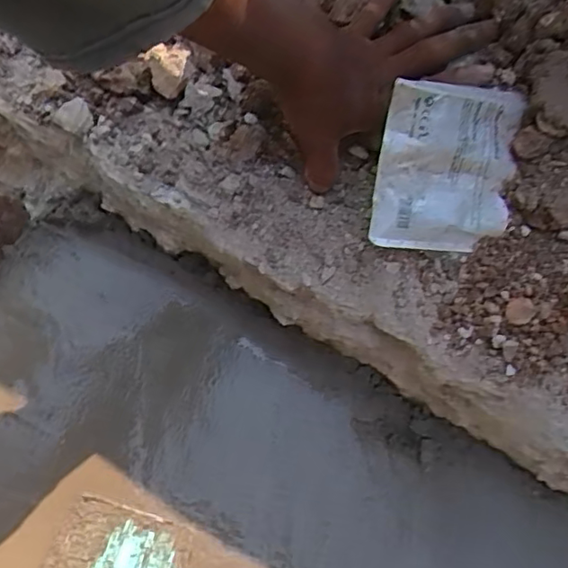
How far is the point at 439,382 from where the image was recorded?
421 mm

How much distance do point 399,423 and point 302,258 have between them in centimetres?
14.6

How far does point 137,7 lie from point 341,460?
0.33 meters

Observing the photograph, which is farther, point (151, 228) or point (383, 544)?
point (151, 228)

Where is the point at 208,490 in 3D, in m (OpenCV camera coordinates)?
(-0.055, 0.150, 0.424)

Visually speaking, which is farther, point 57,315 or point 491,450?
point 57,315

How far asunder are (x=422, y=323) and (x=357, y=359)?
7.4 cm

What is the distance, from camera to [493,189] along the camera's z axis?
39.7 centimetres

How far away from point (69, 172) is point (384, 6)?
30.1 cm

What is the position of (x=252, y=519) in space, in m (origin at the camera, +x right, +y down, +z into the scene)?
(-0.023, 0.168, 0.416)

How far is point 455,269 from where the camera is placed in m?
0.41

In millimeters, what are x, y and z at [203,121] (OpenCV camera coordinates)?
(-65, -131, 471)

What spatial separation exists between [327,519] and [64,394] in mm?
219

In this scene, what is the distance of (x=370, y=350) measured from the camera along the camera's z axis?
17.48 inches

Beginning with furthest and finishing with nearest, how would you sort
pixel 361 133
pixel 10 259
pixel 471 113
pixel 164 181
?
1. pixel 10 259
2. pixel 164 181
3. pixel 361 133
4. pixel 471 113

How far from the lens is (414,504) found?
16.60 inches

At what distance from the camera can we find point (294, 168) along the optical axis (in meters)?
0.45

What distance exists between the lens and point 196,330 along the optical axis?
18.73 inches

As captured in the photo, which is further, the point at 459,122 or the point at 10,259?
the point at 10,259

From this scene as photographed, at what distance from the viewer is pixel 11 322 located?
18.70 inches

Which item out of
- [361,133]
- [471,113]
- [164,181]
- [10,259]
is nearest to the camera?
[471,113]

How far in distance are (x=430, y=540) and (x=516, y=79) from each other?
32.3cm

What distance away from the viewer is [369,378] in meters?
0.46
